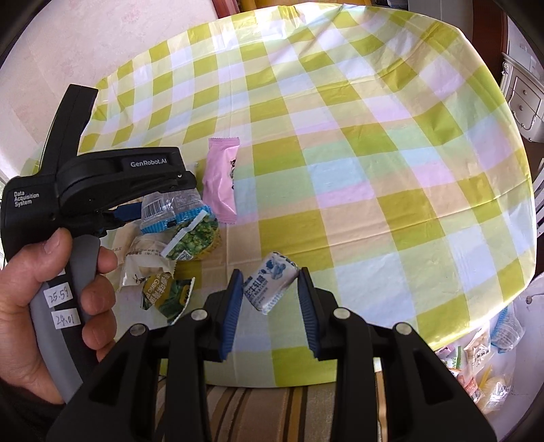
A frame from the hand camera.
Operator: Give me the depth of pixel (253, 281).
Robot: About 5 inches.
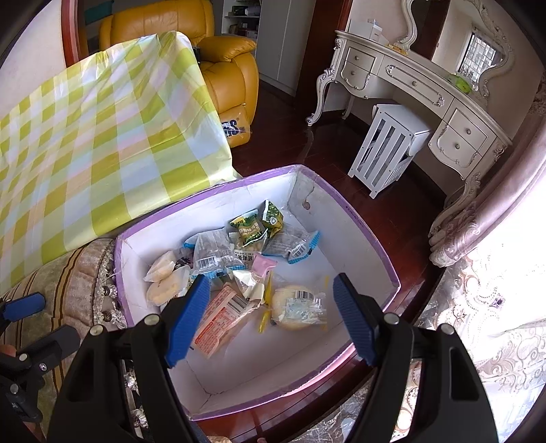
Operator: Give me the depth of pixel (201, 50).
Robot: About 36 inches.
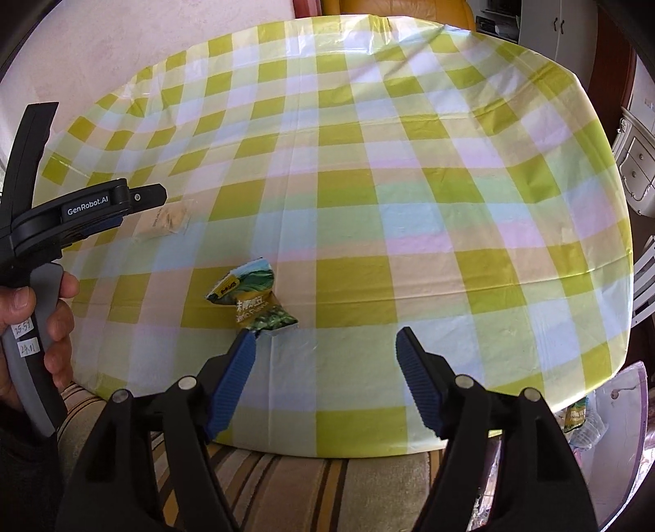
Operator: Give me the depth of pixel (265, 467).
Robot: About 5 inches.
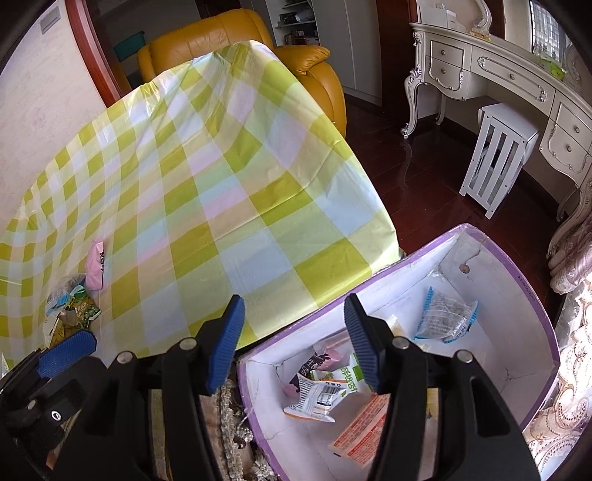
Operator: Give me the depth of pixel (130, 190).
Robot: About 14 inches.
